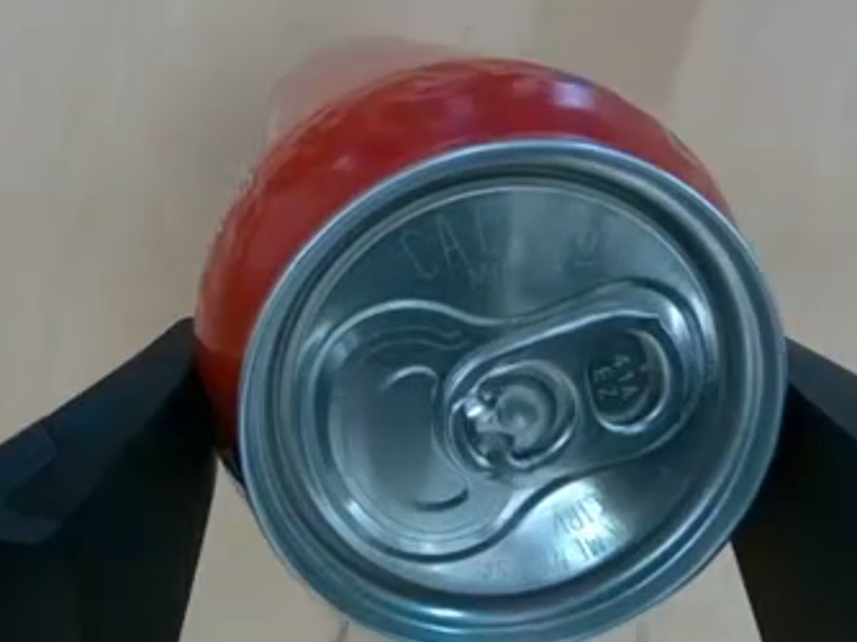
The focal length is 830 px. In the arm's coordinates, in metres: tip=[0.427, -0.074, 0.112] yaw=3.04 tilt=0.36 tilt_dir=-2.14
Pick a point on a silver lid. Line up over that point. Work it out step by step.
Silver lid: pixel (511, 381)
Spot straight below the gripper: (433, 354)
Gap right in the picture ≈ 0.000 m
Gap up in the picture ≈ 0.003 m
Picture right, in the arm's axes = (cos(yaw), sin(yaw)) = (cos(3.04), sin(3.04)) = (-0.995, 0.101)
Picture up, in the arm's axes = (-sin(yaw), cos(yaw)) = (-0.101, -0.995)
Move = gap right * picture right + gap up * picture up = 0.000 * (-0.995, 0.101) + 0.003 * (-0.101, -0.995) = (0.000, -0.003) m
New position = tip + move = (0.427, -0.074) + (0.000, -0.003) = (0.427, -0.077) m
Distance to move = sqrt(0.000^2 + (-0.003)^2) = 0.003 m
Lined up before the move (within 0.02 m)? 0.003 < 0.02, so yes
